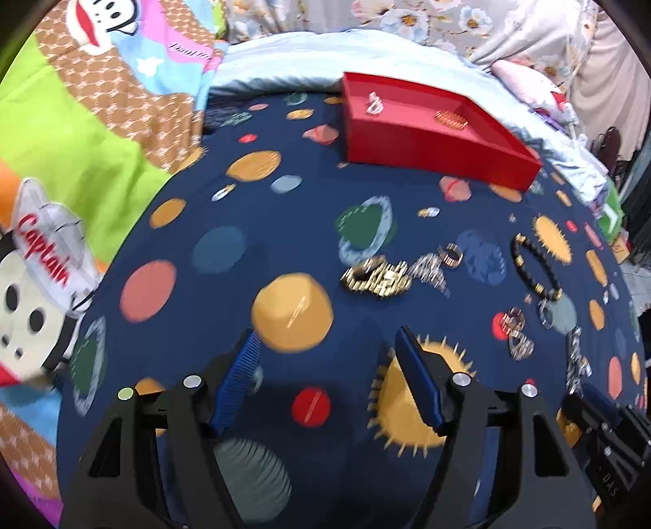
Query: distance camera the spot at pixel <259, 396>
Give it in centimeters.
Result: 11.3 centimeters.
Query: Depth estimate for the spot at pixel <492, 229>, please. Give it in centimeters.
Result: 19.2 centimeters.
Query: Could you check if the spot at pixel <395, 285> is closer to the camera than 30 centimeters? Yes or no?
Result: Yes.
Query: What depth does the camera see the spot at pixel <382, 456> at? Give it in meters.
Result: 0.097 meters.
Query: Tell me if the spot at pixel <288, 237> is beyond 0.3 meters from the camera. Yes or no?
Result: No.
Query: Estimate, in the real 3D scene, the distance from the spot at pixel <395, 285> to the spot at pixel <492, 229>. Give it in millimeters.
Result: 128 millimeters.
